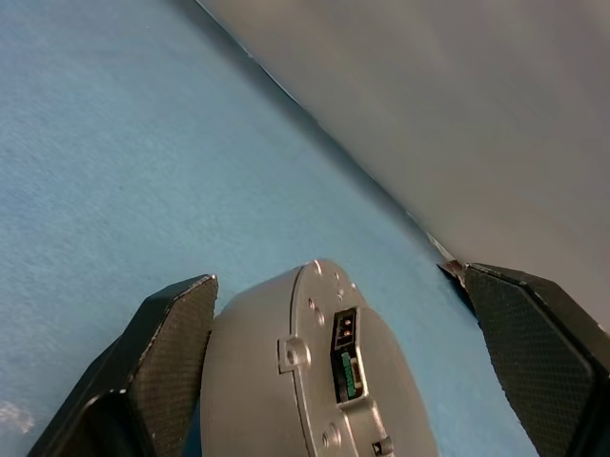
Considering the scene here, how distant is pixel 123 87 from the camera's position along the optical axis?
0.217 meters

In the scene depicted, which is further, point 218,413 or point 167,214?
point 167,214

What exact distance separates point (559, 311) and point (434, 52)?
381 mm

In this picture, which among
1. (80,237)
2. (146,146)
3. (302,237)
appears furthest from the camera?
(302,237)

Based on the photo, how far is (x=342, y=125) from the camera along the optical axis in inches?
17.19

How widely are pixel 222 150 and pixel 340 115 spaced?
0.692 ft

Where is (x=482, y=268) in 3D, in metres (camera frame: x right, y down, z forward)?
(0.045, 0.010, 0.096)

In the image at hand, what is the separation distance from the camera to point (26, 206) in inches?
5.21

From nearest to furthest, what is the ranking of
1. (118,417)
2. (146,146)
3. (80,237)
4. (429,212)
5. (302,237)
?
(118,417) < (80,237) < (146,146) < (302,237) < (429,212)

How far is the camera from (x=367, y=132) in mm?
437

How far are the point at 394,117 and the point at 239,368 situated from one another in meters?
0.390

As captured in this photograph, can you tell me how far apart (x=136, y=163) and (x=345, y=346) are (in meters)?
0.149

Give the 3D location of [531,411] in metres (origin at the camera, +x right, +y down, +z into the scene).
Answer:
(0.046, 0.037, 0.077)

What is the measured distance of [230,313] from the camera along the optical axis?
0.337 feet

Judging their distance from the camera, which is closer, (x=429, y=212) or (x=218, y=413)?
(x=218, y=413)

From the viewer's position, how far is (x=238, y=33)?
0.403 m

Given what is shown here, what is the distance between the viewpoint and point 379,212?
17.39 inches

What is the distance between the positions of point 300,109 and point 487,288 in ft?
1.339

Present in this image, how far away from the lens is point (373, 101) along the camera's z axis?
418mm

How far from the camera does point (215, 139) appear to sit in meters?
0.263

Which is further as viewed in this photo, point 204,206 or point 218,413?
point 204,206

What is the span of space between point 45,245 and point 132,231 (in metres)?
0.037

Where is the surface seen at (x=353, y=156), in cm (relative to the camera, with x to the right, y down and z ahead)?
(5.6, -8.9, 45.7)
